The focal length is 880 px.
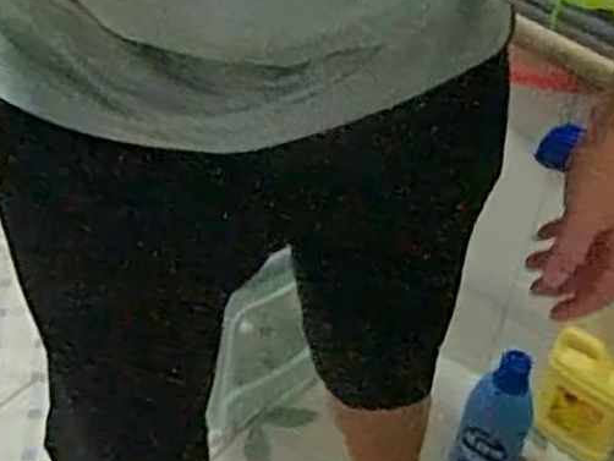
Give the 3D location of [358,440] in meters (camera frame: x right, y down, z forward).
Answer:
(0.062, 0.251, 1.046)

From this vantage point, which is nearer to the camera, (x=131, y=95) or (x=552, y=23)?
(x=131, y=95)

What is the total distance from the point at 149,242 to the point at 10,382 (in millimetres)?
724

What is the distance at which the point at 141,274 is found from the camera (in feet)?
2.32

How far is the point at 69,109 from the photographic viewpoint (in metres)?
0.51

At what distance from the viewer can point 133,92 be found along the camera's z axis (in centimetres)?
50.0

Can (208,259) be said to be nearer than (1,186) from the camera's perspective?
No

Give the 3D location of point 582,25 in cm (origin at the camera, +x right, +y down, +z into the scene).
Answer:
(29.7, -22.2, 93.6)

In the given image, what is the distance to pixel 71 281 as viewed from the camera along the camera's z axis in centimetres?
67.6

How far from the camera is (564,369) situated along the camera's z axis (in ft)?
3.99

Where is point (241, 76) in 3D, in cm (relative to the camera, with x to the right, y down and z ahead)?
(-3.8, -8.9, 50.4)

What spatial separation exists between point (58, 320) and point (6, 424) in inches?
25.48

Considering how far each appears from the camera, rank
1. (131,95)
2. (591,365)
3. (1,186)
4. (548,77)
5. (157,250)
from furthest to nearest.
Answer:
(591,365) → (548,77) → (157,250) → (1,186) → (131,95)

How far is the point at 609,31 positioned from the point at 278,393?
680 millimetres

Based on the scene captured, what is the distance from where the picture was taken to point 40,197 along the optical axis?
2.107 feet

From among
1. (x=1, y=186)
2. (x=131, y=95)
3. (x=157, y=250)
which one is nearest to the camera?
(x=131, y=95)

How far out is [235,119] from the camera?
51.6 centimetres

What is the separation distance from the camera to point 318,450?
121.7 cm

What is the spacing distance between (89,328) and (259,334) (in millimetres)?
660

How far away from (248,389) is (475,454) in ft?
1.10

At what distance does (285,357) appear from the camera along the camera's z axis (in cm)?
132.3

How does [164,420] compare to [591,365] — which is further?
[591,365]

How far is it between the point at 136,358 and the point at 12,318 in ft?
2.53
